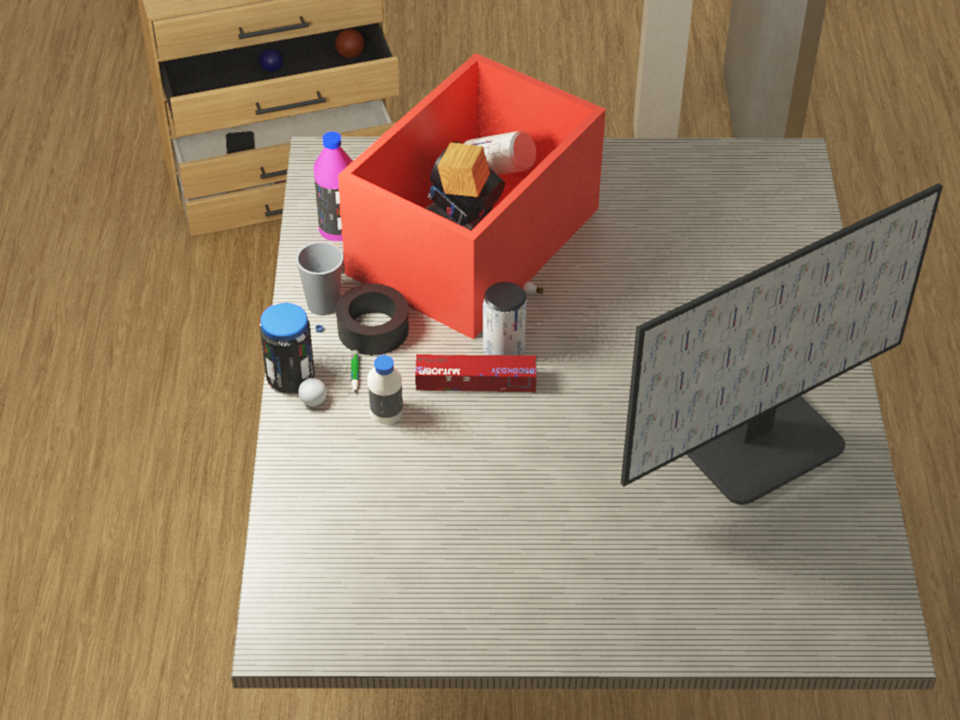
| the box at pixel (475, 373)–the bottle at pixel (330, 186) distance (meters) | 0.4 |
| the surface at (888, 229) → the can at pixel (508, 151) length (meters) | 0.7 |
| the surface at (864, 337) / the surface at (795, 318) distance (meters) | 0.2 |
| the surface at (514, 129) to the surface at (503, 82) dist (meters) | 0.1 |
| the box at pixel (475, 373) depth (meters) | 2.7 |
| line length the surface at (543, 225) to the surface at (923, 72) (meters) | 2.1 |
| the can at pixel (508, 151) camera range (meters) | 2.9 |
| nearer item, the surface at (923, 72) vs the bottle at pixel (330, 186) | bottle at pixel (330, 186) |
